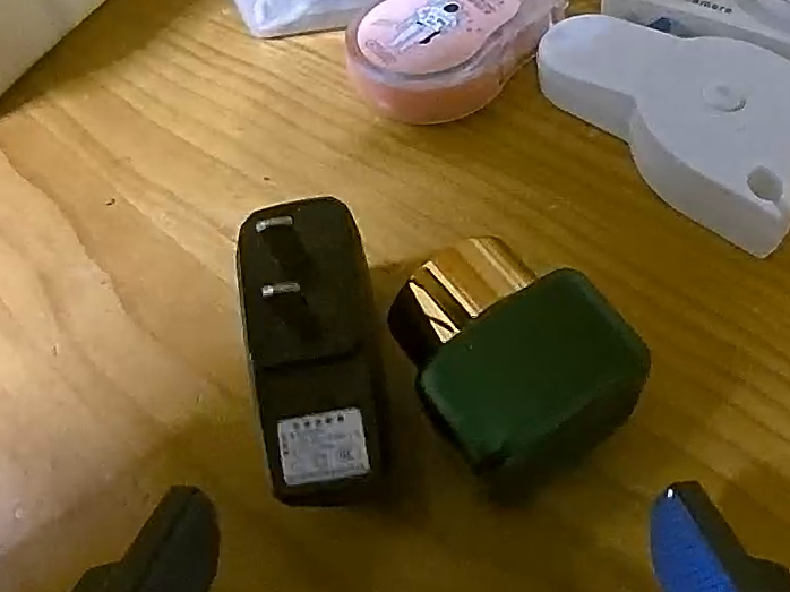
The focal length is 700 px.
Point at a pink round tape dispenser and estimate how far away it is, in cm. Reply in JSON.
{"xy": [439, 53], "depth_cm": 18.0}
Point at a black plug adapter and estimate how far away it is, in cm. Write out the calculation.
Pixel: (315, 359)
Edge pixels: (297, 200), (330, 506)
Apparent span = √((330 - 297)² + (506 - 200)²) = 308 px
True span ≈ 6.0 cm
Depth = focal length · true span / apparent span = 700 · 6.0 / 308 = 13.6 cm
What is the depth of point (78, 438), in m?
0.161
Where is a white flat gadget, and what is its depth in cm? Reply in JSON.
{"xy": [700, 133], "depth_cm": 15.8}
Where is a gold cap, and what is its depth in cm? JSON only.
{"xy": [466, 284], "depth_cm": 13.0}
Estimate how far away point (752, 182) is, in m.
0.154
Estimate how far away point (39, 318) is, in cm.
17.8
